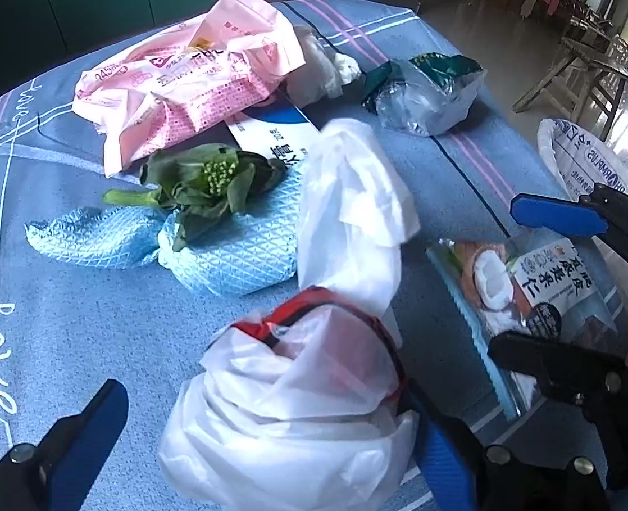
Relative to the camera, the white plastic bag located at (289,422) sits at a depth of 69 mm.
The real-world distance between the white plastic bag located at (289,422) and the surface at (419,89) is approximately 194 mm.
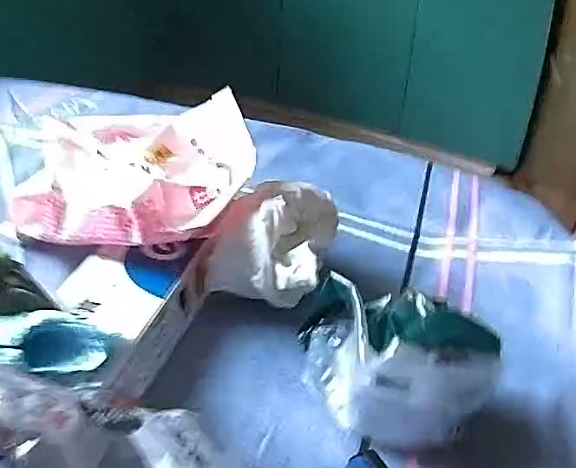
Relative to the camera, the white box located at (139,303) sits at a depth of 198 mm.
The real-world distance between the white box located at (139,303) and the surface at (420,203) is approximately 216 mm.
